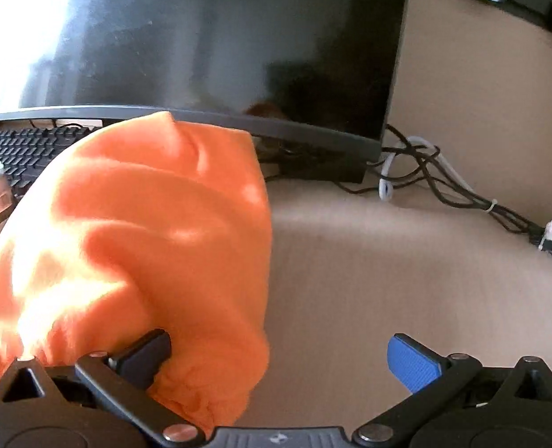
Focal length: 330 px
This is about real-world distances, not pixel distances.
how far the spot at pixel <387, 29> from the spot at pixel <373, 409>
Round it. About 0.27 meters, straight-line.
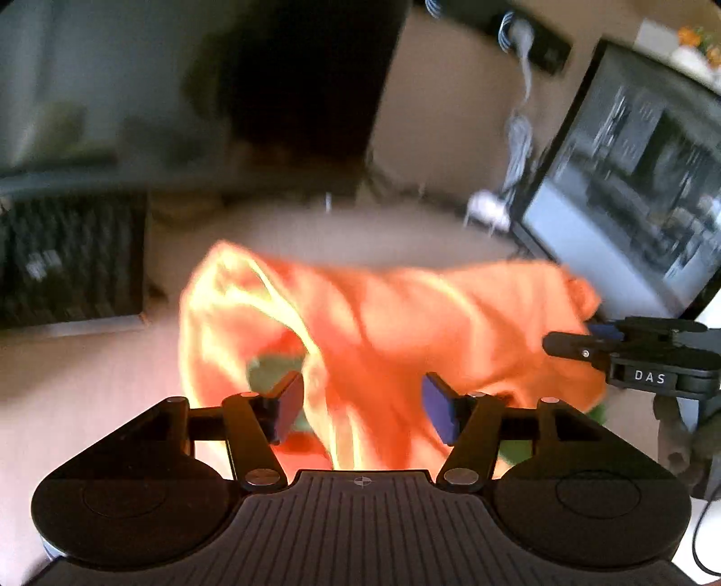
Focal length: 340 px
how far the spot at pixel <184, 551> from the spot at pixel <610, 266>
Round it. About 0.53 meters, straight-line.
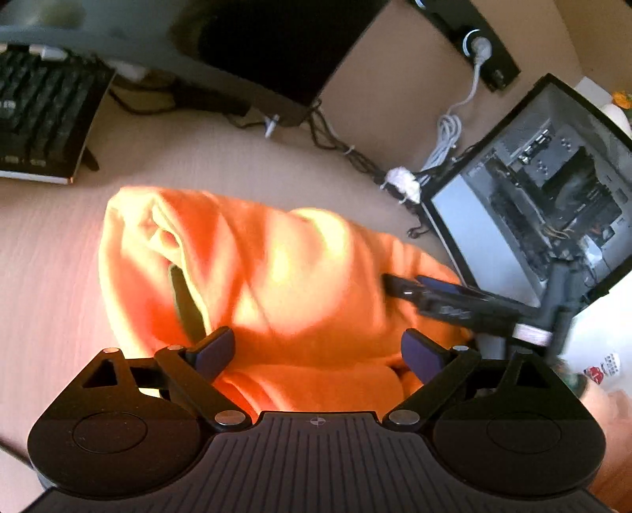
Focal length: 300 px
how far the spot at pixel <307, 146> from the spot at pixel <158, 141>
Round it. About 0.24 meters, straight-line.
